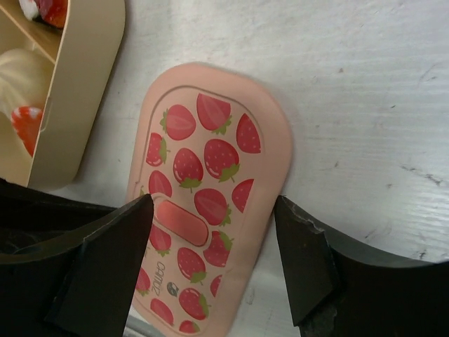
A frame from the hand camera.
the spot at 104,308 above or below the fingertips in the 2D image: Below
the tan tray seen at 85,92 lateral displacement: Left 8.7 cm
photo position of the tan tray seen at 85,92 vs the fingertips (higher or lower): Higher
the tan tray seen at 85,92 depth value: 18.2 cm
